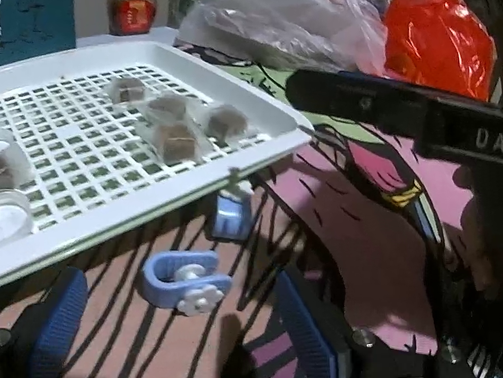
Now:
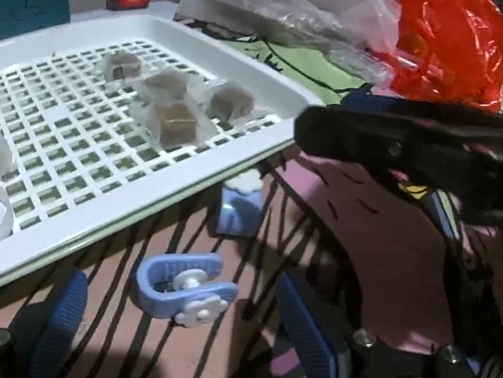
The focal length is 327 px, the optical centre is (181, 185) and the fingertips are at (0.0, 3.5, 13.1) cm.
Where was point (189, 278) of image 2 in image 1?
[190, 272]
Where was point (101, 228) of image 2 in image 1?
[111, 228]
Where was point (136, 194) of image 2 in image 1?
[142, 200]
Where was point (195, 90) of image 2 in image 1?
[194, 112]
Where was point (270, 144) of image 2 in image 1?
[262, 158]
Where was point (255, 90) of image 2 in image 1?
[248, 112]
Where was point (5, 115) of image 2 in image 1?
[20, 132]
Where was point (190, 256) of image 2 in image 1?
[190, 253]
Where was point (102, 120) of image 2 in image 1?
[110, 138]
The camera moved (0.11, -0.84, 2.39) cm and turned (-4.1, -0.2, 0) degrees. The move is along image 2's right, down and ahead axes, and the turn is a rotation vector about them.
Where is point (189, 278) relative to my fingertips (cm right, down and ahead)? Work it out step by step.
Match in image 1: (190, 272)
Lens distortion: small
Corrected for the turn = (190, 272) rotated by (4.1, 0.2, 0) degrees = (191, 247)
Parallax in y = 247 - 278 = -31 px
Pixels from centre = 247 - 185 = 62 px
Depth = (focal length × move down - pixels from centre × move ahead) / parallax = (327 × (-0.84) - 62 × 2.39) / (-31) = (-274.68 - 148.18) / (-31) = -422.86 / (-31) = 13.6 cm
Right of the camera = (x - centre x) × depth / focal length = (189 - 181) × 13.6 / 327 = 0.3 cm
Down from the camera = (y - centre y) × depth / focal length = (278 - 185) × 13.6 / 327 = 3.9 cm
Offset = (right, down, depth) - fingertips = (0.3, 3.9, 13.6) - (0.0, 3.5, 13.1) = (0.3, 0.4, 0.5) cm
Between the fingers? yes
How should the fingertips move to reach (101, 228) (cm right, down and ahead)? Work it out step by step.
Match in image 1: (111, 228)
Lens distortion: small
Corrected for the turn = (111, 228) rotated by (4.1, 0.2, 0) degrees = (113, 204)
Parallax in y = 204 - 228 = -24 px
Pixels from centre = 204 - 185 = 19 px
Depth = (focal length × move down - pixels from centre × move ahead) / parallax = (327 × (-0.84) - 19 × 2.39) / (-24) = (-274.68 - 45.41) / (-24) = -320.09 / (-24) = 13.3 cm
Right of the camera ≈ -3.4 cm
Down from the camera ≈ 1.8 cm
Offset = (right, down, depth) - fingertips = (-3.4, 1.8, 13.3) - (0.0, 3.5, 13.1) = (-3.4, -1.7, 0.2) cm
Between the fingers? maybe
